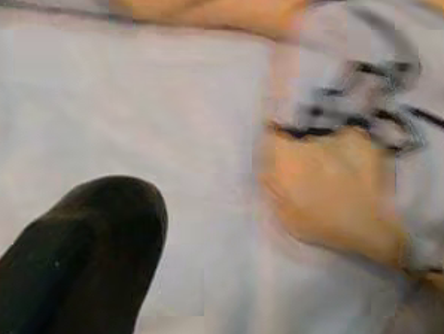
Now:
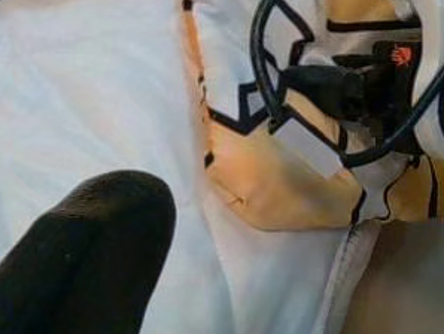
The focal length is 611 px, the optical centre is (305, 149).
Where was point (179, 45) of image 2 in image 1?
[271, 82]
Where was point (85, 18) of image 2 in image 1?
[200, 50]
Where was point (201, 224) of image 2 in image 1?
[248, 221]
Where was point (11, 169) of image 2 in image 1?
[102, 139]
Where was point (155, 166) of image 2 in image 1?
[222, 165]
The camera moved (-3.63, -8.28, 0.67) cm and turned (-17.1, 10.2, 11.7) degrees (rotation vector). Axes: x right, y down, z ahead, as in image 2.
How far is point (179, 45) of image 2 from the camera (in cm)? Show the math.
Same point in image 1: (271, 82)
Lens distortion: small
With the camera's turn undone = (271, 82) rotated by (17.1, -10.2, -11.7) degrees = (117, -98)
Parallax in y = -98 - 45 = -143 px
Pixels from centre = -98 - 149 = -247 px
Depth = (focal length · move down - pixels from centre · move ahead) / parallax = (611 · (-8.28) - (-247) · 0.67) / (-143) = (-5059.08 - (-165.49)) / (-143) = -4893.59 / (-143) = 34.2 cm
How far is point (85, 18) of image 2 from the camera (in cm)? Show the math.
Same point in image 1: (200, 50)
Lens distortion: small
With the camera's turn undone = (200, 50) rotated by (17.1, -10.2, -11.7) degrees = (25, -123)
Parallax in y = -123 - 18 = -141 px
Pixels from centre = -123 - 149 = -272 px
Depth = (focal length · move down - pixels from centre · move ahead) / parallax = (611 · (-8.28) - (-272) · 0.67) / (-141) = (-5059.08 - (-182.24)) / (-141) = -4876.84 / (-141) = 34.6 cm
